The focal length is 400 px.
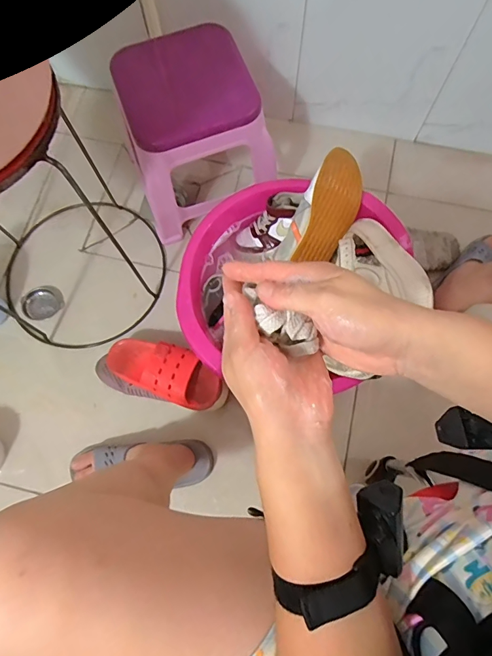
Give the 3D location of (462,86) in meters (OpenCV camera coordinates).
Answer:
(0.470, -0.524, 0.872)

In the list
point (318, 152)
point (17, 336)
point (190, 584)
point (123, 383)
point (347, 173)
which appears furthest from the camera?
point (318, 152)

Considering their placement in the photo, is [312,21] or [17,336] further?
[17,336]

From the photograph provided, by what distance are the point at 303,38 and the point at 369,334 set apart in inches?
30.61

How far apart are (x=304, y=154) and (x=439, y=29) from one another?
1.113ft

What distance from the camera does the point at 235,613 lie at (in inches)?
12.27

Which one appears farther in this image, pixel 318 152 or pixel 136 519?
pixel 318 152

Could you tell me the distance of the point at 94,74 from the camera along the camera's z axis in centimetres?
101.0

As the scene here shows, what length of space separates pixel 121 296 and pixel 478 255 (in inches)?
29.50

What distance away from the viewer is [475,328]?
0.258 meters

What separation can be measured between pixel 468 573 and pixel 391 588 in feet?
0.206

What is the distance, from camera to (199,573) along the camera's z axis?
0.322 metres

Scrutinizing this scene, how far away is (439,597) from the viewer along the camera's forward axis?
0.996 ft

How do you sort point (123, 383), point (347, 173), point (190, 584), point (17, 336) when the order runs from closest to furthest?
point (190, 584)
point (347, 173)
point (123, 383)
point (17, 336)

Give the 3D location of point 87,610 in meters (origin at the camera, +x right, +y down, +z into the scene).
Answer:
(-0.112, 0.200, 0.284)

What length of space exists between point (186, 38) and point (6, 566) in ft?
2.641

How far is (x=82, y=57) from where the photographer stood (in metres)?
0.983

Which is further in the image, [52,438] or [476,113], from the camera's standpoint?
[476,113]

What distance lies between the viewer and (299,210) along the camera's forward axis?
2.285 ft

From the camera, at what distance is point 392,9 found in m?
0.673

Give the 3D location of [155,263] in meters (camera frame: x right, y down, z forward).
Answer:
(-0.202, -0.143, 0.893)

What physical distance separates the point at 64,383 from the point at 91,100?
72.0 cm

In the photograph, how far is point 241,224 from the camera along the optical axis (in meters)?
0.772
